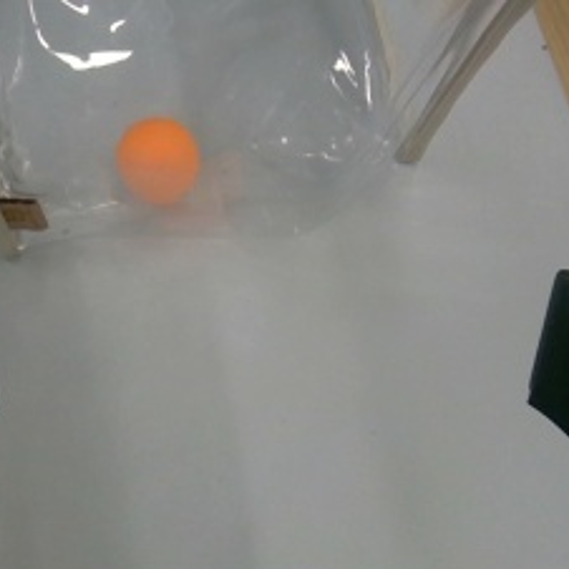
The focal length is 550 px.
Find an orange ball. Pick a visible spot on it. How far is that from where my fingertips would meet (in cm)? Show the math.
Where the fingertips would meet: pixel (266, 333), depth ≈ 11.2 cm
Orange ball: pixel (159, 159), depth ≈ 29.7 cm
Forward = object depth - fingertip depth = 29.7 - 11.2 = 18.5 cm
Right of the fingertips ≈ -4.3 cm
Down from the fingertips ≈ -8.3 cm
Distance = √(forward² + right² + down²) = √(18.5² + (-4.3)² + (-8.3)²) = 20.7 cm
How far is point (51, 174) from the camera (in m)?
0.293
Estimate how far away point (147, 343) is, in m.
0.279
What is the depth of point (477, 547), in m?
0.269
